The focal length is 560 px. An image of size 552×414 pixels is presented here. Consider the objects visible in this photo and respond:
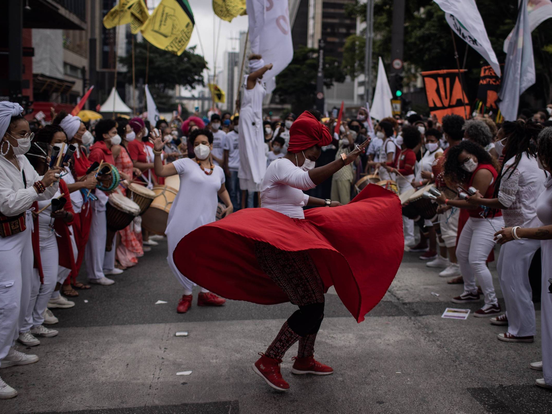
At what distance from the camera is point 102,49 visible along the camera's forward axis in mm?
64291

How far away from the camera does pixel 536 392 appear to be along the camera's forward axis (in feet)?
13.6

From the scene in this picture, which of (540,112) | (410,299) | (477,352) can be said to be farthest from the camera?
(540,112)

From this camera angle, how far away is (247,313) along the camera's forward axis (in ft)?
20.1

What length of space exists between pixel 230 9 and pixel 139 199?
5467 mm

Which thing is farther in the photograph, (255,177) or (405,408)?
(255,177)

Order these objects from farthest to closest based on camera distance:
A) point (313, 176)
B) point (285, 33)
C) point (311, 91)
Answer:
point (311, 91) > point (285, 33) > point (313, 176)

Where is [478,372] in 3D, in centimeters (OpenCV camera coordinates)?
(165, 136, 452)

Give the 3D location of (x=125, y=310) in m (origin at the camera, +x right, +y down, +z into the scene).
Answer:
(-1.69, 1.16, 6.29)

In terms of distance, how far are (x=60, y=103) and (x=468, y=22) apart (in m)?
29.8

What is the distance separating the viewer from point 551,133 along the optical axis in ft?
13.7

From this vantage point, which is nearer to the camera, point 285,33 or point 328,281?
point 328,281

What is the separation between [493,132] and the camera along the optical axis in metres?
8.34

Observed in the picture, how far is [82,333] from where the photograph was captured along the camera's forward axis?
5.49m

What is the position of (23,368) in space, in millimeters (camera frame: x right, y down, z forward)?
(-2074, 1326, 4608)

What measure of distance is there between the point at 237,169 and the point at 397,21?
370 inches

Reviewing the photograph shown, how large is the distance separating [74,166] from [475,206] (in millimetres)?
4472

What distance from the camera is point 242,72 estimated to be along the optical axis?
11018 mm

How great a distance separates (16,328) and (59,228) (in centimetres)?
153

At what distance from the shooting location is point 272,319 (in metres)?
5.92

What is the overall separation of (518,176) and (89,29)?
179ft

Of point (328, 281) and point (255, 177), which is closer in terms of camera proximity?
point (328, 281)

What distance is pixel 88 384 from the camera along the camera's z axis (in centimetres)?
429
